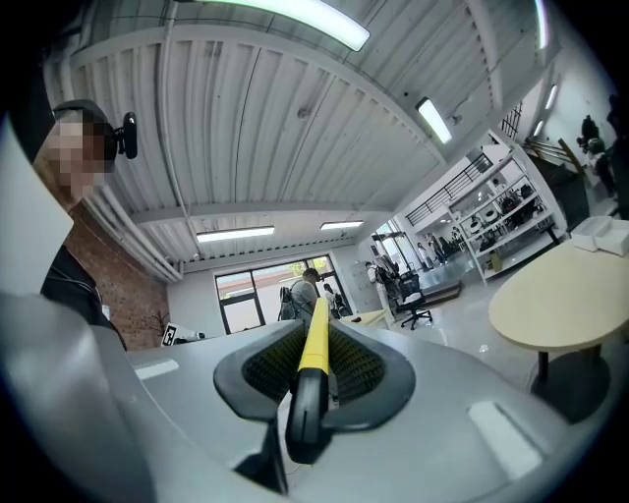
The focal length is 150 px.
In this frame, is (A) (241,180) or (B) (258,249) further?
(B) (258,249)

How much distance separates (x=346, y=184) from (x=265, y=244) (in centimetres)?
230.9

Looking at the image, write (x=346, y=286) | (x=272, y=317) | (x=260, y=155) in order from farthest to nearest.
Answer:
(x=346, y=286)
(x=272, y=317)
(x=260, y=155)

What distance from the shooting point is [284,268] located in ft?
14.07

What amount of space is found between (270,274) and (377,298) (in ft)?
10.90

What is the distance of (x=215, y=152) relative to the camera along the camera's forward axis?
1.24 meters

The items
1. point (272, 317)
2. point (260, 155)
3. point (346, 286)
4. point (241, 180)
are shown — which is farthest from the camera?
point (346, 286)

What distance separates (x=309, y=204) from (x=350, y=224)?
116.0cm

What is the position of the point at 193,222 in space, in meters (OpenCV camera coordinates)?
(-1.957, -0.426, 1.941)

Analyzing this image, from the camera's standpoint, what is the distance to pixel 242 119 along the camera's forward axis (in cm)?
105.4

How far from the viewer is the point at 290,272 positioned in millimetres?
4318

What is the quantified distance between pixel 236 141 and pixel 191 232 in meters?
1.81

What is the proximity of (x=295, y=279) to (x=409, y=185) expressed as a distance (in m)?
4.08

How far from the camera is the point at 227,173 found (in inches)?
60.37

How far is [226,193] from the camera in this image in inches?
70.34

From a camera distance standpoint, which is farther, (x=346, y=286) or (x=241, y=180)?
(x=346, y=286)

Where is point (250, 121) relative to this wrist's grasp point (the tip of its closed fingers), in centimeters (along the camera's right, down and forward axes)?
(-63.5, -129.3, 99.4)

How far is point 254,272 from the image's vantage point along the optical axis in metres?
3.85

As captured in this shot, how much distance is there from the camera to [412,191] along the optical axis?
351.8cm

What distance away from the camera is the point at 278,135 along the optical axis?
1355mm

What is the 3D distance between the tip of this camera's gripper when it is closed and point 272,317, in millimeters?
4032

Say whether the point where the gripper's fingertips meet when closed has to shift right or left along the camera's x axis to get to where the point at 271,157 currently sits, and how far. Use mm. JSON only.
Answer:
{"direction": "left", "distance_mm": 536}

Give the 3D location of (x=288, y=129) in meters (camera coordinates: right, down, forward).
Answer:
(-0.302, -1.293, 1.327)

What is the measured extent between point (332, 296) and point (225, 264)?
285.0 centimetres

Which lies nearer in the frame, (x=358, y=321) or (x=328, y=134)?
(x=328, y=134)

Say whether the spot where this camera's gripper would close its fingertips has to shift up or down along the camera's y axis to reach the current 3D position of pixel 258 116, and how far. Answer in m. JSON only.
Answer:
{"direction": "up", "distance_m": 1.334}

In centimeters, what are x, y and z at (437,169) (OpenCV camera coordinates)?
(300.5, -198.3, 281.0)
